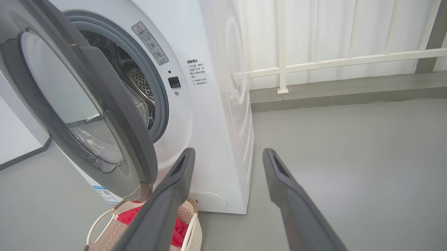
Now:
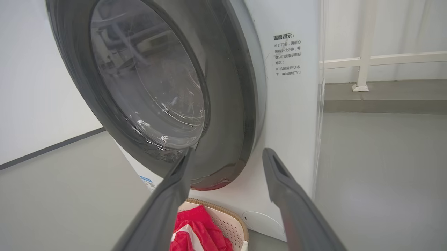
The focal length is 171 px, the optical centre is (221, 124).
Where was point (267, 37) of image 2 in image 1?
[183, 61]
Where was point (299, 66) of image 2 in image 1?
[205, 78]
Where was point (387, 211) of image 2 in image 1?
[302, 177]
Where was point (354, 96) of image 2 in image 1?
[278, 97]
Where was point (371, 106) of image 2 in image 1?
[291, 104]
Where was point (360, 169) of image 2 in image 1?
[284, 151]
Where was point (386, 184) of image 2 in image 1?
[301, 159]
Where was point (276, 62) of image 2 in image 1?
[192, 77]
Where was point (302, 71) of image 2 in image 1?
[208, 82]
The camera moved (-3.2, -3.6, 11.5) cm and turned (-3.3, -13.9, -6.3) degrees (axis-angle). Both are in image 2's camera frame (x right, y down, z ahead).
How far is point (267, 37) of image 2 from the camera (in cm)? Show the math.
Same point in image 1: (183, 61)
Lens distortion: small
Without the rotation = (183, 61) rotated by (3.3, 13.9, 6.3) degrees = (232, 49)
Parallax in x = 232 - 267 = -35 px
Pixels from centre = 232 - 221 = 11 px
Depth = (focal length * move right - pixels from centre * move ahead) / parallax = (171 * (-3.2) - 11 * 11.5) / (-35) = (-547.2 - 126.5) / (-35) = -673.7 / (-35) = 19.2 cm
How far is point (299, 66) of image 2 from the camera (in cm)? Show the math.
Same point in image 1: (205, 78)
Lens distortion: small
Without the rotation = (205, 78) rotated by (3.3, 13.9, 6.3) degrees = (253, 67)
Parallax in x = 253 - 299 = -46 px
Pixels from centre = 253 - 221 = 32 px
Depth = (focal length * move right - pixels from centre * move ahead) / parallax = (171 * (-3.2) - 32 * 11.5) / (-46) = (-547.2 - 368) / (-46) = -915.2 / (-46) = 19.9 cm
